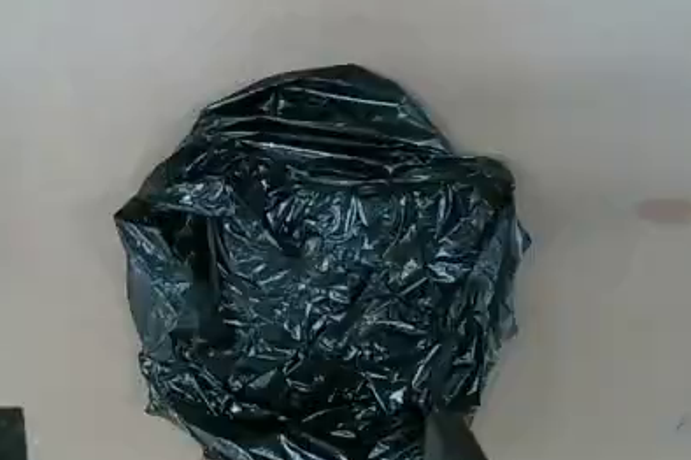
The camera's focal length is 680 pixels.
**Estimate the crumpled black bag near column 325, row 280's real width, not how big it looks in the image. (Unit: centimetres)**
Approximately 33.3 centimetres

